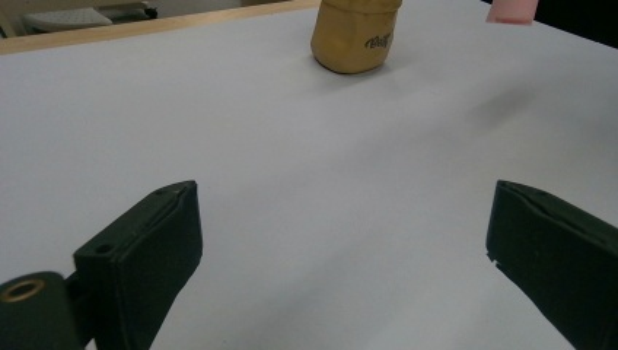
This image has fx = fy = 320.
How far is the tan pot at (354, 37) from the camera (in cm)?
32.0
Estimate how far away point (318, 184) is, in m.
0.209
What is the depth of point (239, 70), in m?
0.308
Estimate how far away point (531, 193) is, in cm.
7.9
